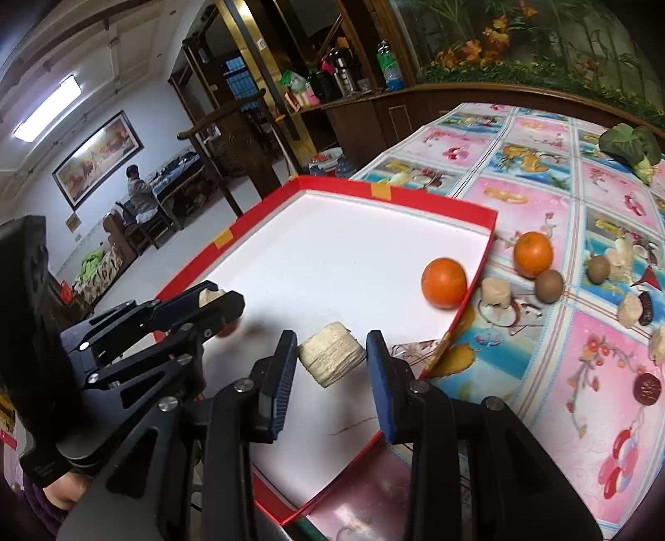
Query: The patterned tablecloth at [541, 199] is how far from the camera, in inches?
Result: 7.8 inches
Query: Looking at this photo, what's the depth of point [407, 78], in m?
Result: 1.054 metres
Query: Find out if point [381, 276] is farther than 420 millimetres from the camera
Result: no
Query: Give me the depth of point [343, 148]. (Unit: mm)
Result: 1635 millimetres
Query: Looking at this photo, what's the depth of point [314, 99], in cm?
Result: 147.5 centimetres
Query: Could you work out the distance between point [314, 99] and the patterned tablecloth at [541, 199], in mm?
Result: 1738 millimetres
